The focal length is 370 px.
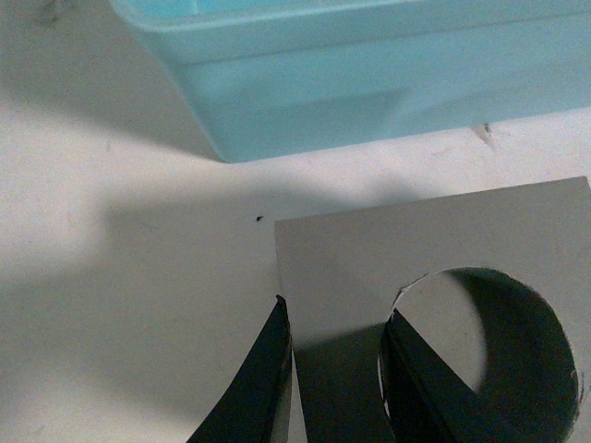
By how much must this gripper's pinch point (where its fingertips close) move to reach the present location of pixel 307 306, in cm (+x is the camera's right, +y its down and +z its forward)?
(-0.6, -0.2, -1.1)

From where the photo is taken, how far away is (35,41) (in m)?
0.20

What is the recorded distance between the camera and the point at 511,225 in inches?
3.82

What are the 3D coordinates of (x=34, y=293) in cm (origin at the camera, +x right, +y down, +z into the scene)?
(-11.8, 3.0, 16.6)

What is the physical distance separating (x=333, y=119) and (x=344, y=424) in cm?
11.1

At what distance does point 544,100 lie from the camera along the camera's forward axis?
170 millimetres

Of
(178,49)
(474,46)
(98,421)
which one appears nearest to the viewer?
(178,49)

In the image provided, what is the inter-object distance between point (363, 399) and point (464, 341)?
0.121ft

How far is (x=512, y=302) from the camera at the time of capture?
3.98 inches

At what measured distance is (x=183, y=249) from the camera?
0.17 metres

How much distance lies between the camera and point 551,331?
94 millimetres

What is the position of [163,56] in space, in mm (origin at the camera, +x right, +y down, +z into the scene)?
(-34, -44, 94)

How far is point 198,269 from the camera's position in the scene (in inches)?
6.75

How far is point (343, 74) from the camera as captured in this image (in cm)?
11.5

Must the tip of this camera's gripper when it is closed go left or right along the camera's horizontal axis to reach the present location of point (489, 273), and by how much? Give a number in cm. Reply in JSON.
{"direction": "right", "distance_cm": 4.3}

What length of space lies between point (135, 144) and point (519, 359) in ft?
0.61

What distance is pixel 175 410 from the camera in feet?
0.51

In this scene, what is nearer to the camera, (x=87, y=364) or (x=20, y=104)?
(x=87, y=364)

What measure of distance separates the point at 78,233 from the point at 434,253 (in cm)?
16.0

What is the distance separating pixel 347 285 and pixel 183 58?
7.1 cm

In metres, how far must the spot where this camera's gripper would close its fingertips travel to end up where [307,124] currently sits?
0.08

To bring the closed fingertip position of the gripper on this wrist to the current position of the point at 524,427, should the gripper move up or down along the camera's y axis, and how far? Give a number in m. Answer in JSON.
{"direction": "down", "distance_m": 0.031}

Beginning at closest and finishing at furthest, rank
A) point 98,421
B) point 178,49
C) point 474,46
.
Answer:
point 178,49, point 474,46, point 98,421

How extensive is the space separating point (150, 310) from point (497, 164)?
18.5 cm

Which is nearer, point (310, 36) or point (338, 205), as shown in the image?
point (310, 36)

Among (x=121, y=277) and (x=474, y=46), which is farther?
(x=121, y=277)

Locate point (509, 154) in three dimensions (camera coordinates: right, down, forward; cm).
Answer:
(11.2, -3.8, 19.1)
